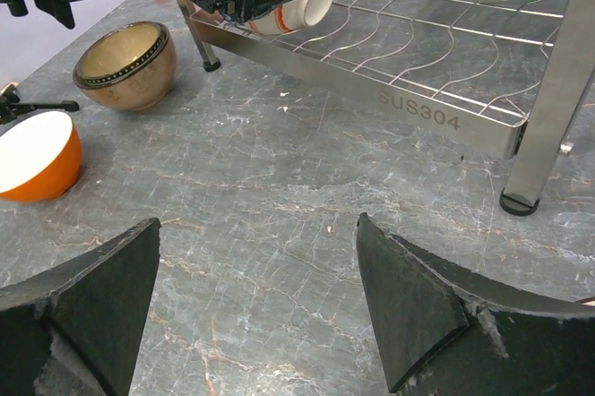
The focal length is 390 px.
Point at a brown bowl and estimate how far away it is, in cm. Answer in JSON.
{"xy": [125, 69], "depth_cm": 42.9}
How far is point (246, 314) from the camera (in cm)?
28.2
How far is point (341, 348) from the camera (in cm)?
24.9
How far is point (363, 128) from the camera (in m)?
0.361
